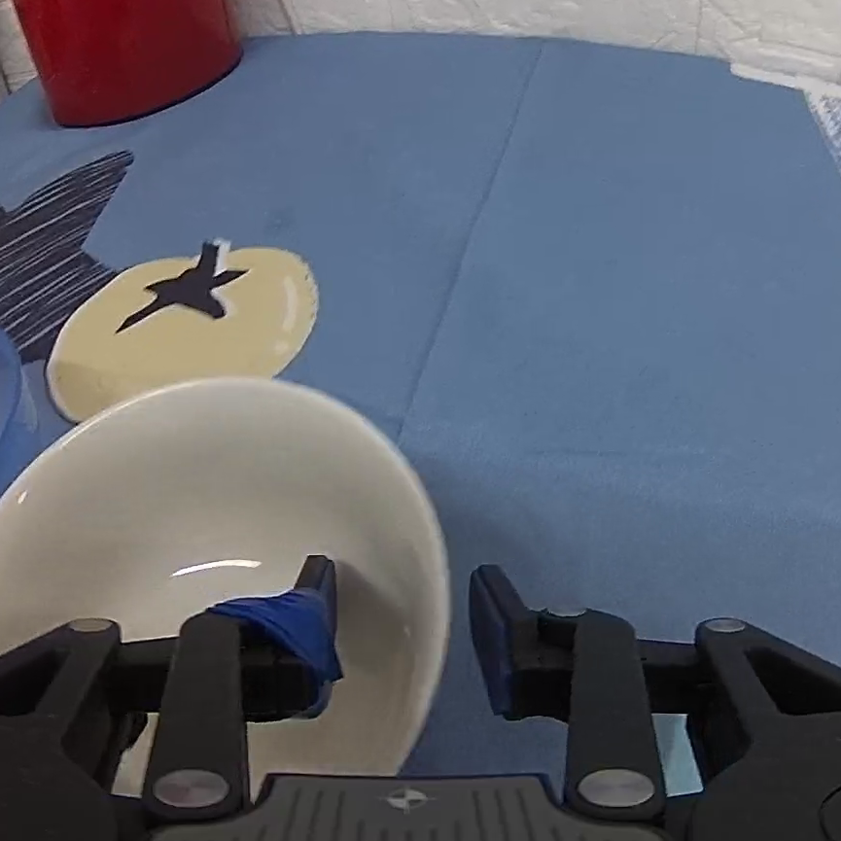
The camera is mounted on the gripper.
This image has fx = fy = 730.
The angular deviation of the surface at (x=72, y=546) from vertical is 18°.
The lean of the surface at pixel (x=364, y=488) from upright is 20°.
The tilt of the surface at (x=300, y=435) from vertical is 21°.
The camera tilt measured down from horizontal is 51°.
